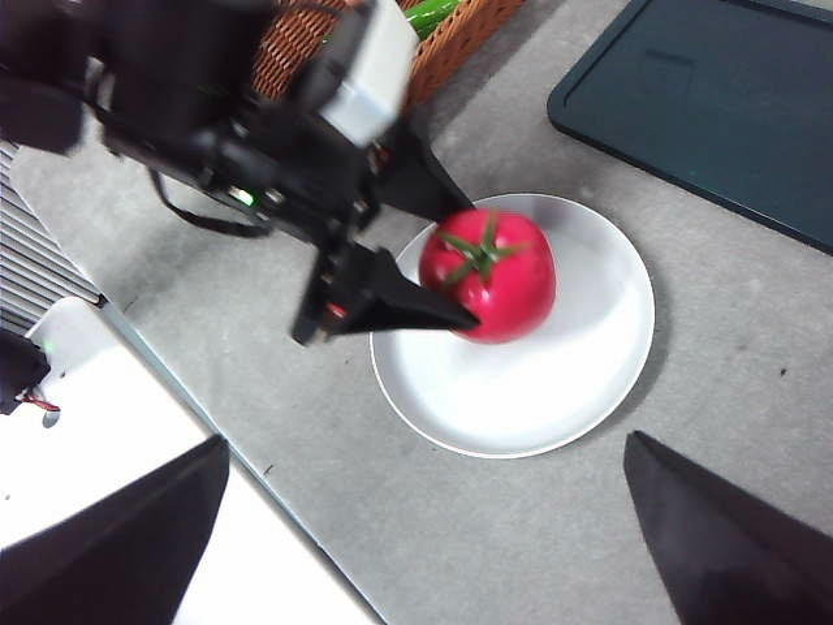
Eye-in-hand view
To move the plate at (599, 353) off the picture by the shortest route, should it be slid right or left? right
Suppose the plate at (599, 353) gets flicked horizontally so it crosses the whole picture before leaving. Does it go right or left? left
